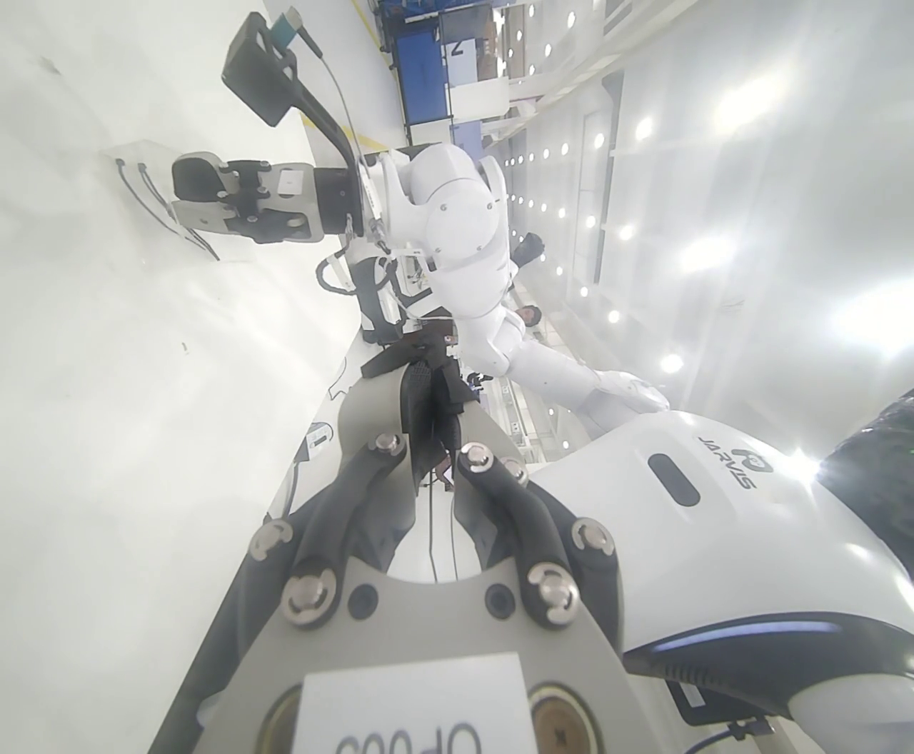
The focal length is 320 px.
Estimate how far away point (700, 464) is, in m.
0.344
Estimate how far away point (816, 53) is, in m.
2.742
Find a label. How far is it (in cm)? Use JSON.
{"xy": [411, 707], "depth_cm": 4.8}
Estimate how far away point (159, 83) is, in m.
0.314
